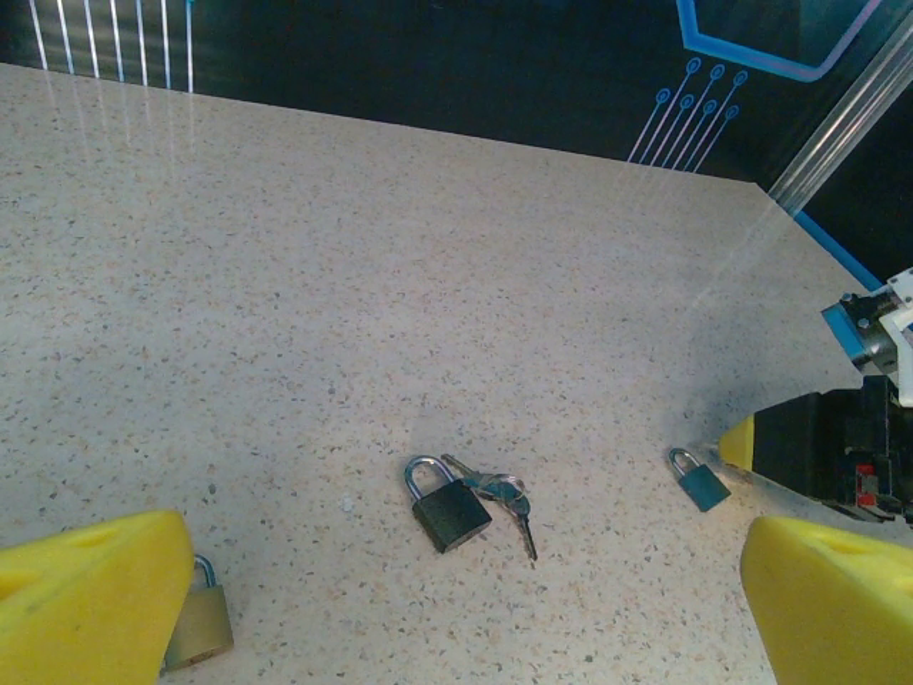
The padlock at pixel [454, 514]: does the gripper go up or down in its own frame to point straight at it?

Down

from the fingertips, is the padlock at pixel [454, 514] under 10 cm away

No

